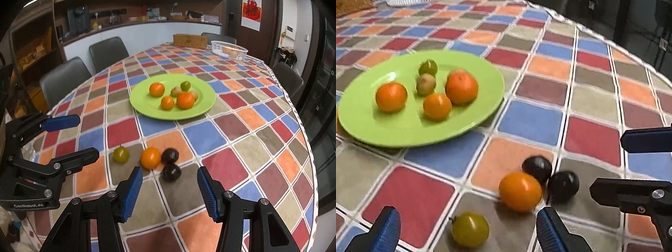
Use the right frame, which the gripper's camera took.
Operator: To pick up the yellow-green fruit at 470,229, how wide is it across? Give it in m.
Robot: 0.030 metres
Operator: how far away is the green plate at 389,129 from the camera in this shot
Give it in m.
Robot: 0.273 metres
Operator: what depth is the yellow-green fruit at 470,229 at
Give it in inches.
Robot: 6.9 inches
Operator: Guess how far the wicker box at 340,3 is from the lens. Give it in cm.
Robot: 73.5 centimetres
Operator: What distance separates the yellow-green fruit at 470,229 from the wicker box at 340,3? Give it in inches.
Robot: 36.8 inches
